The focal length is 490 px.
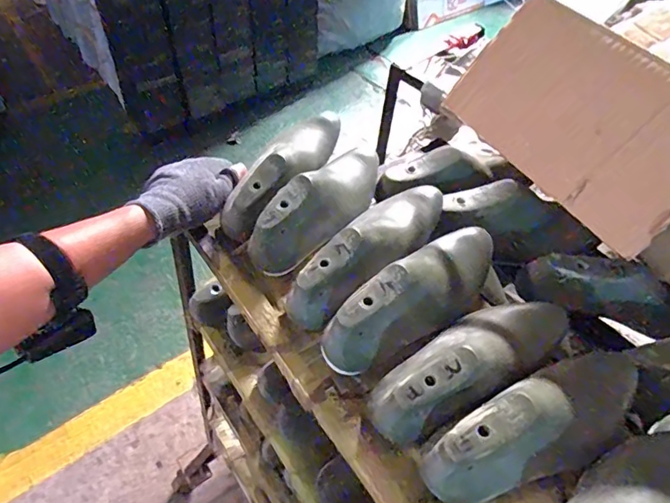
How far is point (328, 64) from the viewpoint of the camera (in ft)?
9.076

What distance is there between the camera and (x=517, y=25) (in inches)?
21.44

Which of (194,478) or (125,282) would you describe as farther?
(125,282)

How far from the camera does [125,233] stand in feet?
1.576

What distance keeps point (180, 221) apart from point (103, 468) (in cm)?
111.7

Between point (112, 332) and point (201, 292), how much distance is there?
1060 mm

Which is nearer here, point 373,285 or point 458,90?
point 373,285

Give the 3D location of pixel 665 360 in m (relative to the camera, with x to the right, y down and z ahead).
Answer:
(0.318, 0.105, 0.522)

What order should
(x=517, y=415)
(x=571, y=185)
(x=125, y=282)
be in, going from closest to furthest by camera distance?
(x=517, y=415) → (x=571, y=185) → (x=125, y=282)

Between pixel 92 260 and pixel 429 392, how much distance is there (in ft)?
1.104

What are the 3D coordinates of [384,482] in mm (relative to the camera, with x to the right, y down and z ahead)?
(39, 192, 428)

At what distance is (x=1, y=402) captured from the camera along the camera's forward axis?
1.377 m

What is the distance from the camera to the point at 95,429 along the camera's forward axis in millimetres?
1387

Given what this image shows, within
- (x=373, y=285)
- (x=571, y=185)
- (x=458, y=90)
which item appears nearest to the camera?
(x=373, y=285)

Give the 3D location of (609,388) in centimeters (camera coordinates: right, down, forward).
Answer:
(24.8, 12.4, 48.8)

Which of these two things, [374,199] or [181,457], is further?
[181,457]

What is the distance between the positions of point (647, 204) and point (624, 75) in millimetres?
126

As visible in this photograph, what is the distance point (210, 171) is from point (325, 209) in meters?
0.146

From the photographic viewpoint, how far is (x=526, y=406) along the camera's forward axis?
0.398m

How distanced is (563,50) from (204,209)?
420mm

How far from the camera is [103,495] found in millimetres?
1282

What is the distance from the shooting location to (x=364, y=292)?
1.464 feet

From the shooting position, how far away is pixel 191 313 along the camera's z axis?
0.717 m
